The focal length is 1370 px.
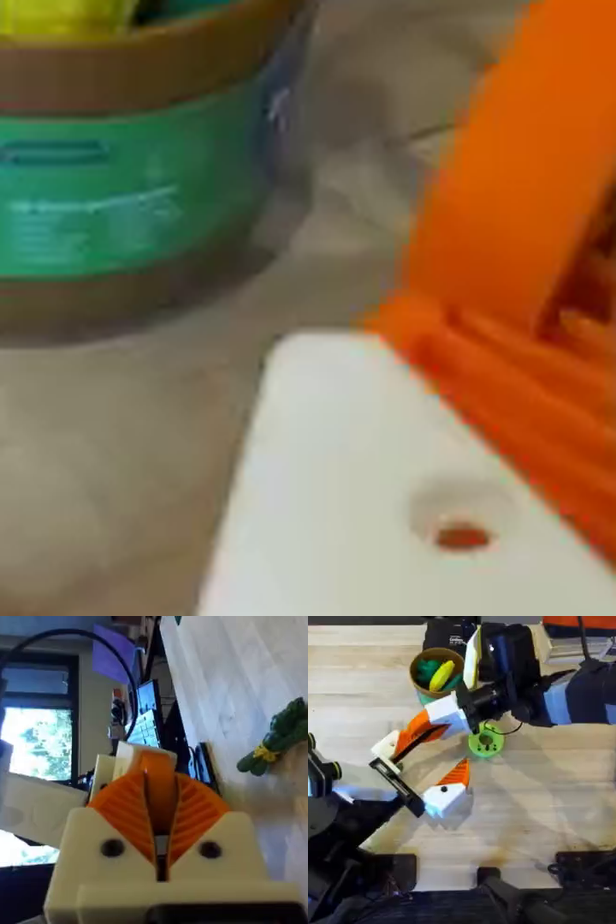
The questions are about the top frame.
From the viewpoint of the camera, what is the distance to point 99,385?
0.360 meters

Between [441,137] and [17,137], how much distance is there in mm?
164

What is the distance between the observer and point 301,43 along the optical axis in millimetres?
345

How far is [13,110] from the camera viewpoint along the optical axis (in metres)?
0.305

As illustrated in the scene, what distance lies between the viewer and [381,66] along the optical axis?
1.514 feet

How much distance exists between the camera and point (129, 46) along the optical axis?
11.73 inches

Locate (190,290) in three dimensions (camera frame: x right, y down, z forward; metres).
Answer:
(-0.029, -0.005, 0.377)

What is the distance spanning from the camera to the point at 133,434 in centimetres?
35.0

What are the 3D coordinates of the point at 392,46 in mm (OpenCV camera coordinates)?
(28, -89, 469)

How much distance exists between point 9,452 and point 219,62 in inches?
4.07

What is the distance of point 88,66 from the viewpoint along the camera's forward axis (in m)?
0.298

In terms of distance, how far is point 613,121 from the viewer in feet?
0.429

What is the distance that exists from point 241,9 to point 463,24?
0.191 metres

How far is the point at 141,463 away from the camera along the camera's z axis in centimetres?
34.3

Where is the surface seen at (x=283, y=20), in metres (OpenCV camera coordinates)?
(-0.005, -0.066, 0.321)
